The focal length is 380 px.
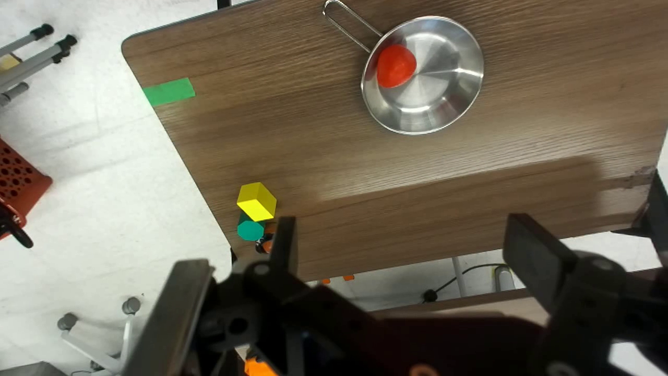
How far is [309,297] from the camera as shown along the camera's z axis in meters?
0.093

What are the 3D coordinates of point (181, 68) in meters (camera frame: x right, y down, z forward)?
(-0.173, -0.137, 0.439)

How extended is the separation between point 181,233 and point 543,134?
134.1cm

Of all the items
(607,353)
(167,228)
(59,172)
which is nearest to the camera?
(607,353)

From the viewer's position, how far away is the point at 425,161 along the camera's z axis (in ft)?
1.689

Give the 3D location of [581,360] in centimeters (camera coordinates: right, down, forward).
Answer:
(4.6, 3.2, 7.1)

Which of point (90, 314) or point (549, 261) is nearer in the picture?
point (549, 261)

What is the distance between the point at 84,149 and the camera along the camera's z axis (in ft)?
4.065

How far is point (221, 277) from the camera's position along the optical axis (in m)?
1.667

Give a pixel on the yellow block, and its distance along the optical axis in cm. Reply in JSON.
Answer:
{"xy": [256, 202], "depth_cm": 51.1}

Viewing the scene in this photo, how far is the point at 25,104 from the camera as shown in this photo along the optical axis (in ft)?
3.727

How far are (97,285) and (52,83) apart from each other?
0.995m

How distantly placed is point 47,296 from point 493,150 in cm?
204.7

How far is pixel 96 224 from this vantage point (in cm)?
146.4

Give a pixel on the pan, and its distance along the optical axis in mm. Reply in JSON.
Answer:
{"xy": [438, 86], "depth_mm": 451}

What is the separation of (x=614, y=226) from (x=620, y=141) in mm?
160

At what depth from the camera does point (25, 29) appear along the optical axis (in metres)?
1.009

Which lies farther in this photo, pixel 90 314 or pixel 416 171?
pixel 90 314

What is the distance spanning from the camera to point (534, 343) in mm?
86
